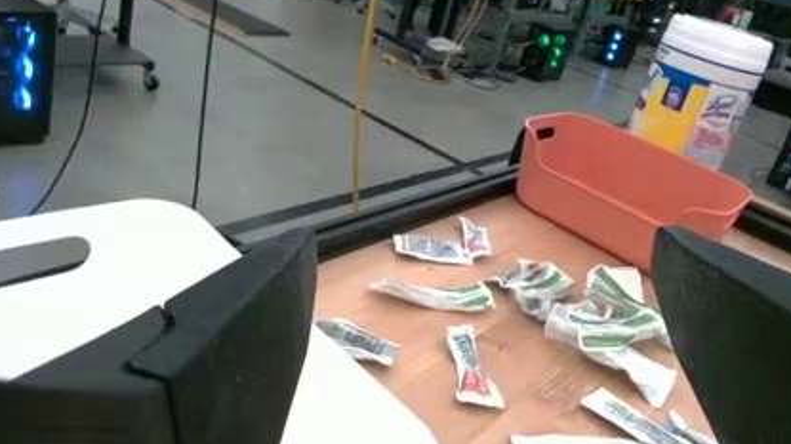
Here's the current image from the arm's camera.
How far back from the lens is the small white packet seen at (603, 403)? (Unit: mm) Return JSON.
Answer: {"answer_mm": 349}
what correction lines the end effector up with the small white packet seen at (603, 403)? horizontal and vertical
(Unit: mm) Return JSON. Count right and up as positive.
Answer: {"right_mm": 91, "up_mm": -204}
